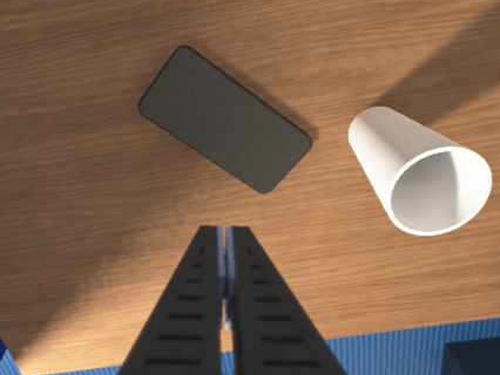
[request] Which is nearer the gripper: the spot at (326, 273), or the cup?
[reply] The cup.
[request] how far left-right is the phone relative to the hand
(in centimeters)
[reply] 1.0 cm to the right.
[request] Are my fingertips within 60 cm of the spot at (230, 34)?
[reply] Yes.
